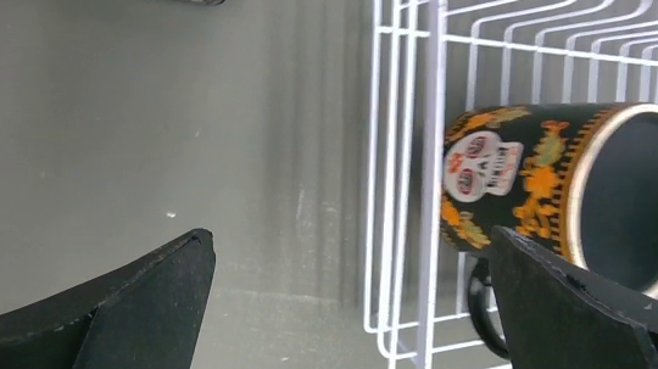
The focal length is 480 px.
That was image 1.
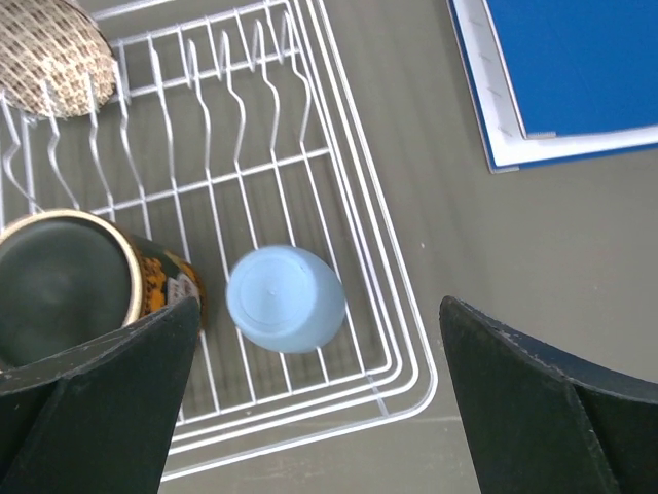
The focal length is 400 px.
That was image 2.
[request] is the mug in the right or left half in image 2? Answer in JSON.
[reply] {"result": "left"}
